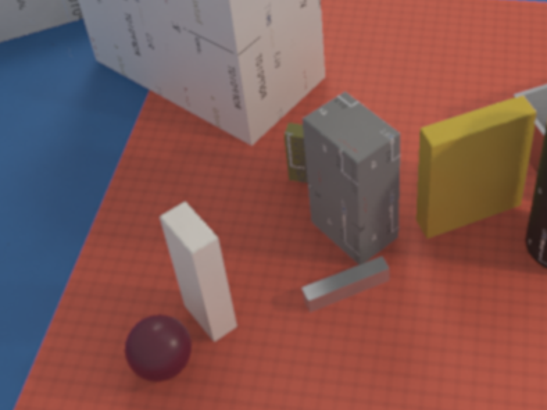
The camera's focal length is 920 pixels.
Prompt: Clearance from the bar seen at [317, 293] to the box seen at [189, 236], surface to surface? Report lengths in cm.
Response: 5.0

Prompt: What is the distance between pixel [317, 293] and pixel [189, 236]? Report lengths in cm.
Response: 11.4

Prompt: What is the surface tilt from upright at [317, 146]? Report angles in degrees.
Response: 0

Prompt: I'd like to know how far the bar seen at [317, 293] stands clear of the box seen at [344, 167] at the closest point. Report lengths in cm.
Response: 0.8

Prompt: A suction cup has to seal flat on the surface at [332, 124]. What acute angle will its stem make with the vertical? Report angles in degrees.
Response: 0

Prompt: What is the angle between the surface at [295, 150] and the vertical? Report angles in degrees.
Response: 0

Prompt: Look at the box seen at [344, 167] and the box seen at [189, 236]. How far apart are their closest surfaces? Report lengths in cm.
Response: 9.4

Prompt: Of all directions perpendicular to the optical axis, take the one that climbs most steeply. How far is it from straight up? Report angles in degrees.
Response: 51

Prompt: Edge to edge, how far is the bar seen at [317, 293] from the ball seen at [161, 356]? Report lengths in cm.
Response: 8.2

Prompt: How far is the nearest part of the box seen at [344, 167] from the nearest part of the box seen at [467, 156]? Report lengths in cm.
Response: 1.8

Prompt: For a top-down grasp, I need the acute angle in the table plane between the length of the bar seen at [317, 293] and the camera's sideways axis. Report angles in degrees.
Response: 21

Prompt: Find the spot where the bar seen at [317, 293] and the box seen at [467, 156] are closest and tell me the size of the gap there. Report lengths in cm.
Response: 4.2

